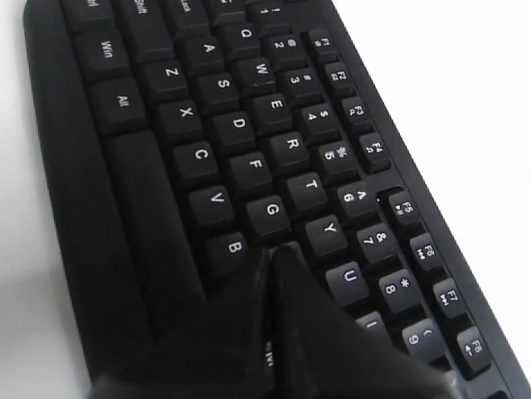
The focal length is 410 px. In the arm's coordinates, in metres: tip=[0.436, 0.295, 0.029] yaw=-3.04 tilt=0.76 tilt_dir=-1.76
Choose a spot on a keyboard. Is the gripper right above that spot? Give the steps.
Keyboard: at (211, 128)
Where the gripper would land: (250, 303)
Error right in the image ≈ -0.017 m
Error up in the image ≈ 0.066 m
Image right, in the arm's axes = (cos(yaw), sin(yaw)) = (cos(-3.04), sin(-3.04)) = (-0.995, -0.101)
Image up, in the arm's axes = (-sin(yaw), cos(yaw)) = (0.101, -0.995)
Move = error right · image right + error up · image up = -0.017 · (-0.995, -0.101) + 0.066 · (0.101, -0.995) = (0.024, -0.064) m
Target = tip + move = (0.436, 0.295) + (0.024, -0.064) = (0.460, 0.231) m
Distance to move = √(0.024² + (-0.064)²) = 0.068 m
Lined up (within 0.02 m)? 0.068 ≥ 0.02, so no
